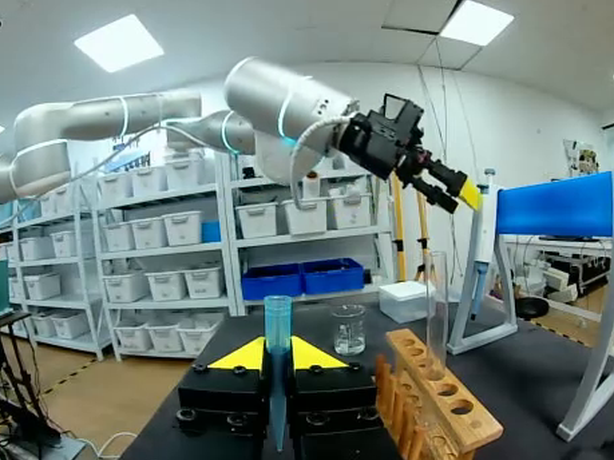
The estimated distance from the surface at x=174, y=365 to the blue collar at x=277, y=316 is 2276 millimetres.
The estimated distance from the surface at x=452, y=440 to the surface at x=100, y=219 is 2927 millimetres.
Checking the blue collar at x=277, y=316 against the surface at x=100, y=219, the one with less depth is the blue collar at x=277, y=316.
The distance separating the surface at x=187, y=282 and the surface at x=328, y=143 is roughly 1914 millimetres.
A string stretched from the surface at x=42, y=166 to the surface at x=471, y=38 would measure 3113 millimetres.
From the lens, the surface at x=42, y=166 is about 337 millimetres away.
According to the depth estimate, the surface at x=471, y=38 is 1880 millimetres from the camera.
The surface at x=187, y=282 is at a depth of 1955 millimetres.
